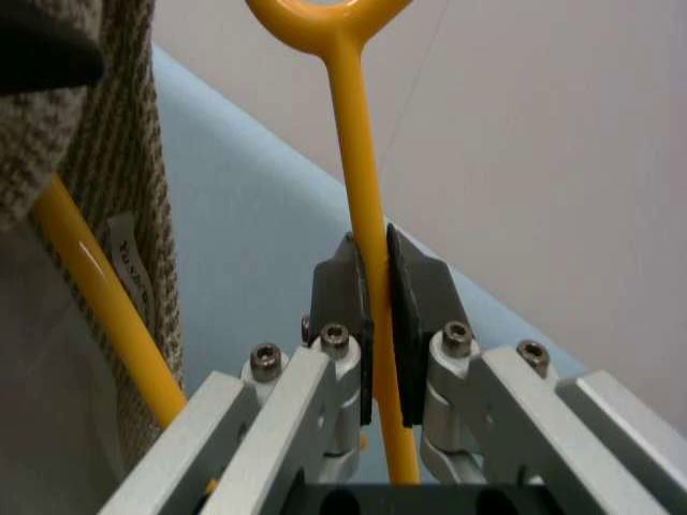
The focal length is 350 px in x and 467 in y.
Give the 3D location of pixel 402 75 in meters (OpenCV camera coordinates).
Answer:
(0.108, -0.241, 0.610)

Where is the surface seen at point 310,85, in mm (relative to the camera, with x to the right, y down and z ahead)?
(-56, -245, 654)

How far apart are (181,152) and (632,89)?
2.346 feet

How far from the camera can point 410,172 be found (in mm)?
627

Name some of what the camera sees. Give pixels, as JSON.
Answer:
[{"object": "small white label", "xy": [128, 252]}]

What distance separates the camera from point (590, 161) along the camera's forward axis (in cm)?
55.0

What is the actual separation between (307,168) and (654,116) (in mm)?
534

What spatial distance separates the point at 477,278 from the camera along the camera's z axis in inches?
24.32

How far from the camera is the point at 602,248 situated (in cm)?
55.9

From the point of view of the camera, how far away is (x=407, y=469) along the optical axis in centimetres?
13.0

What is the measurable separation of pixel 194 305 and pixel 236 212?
0.143m

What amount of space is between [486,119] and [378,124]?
0.183 meters

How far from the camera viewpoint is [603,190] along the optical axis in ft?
1.803

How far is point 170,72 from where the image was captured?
60.5cm

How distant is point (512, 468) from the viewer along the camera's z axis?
0.066 meters
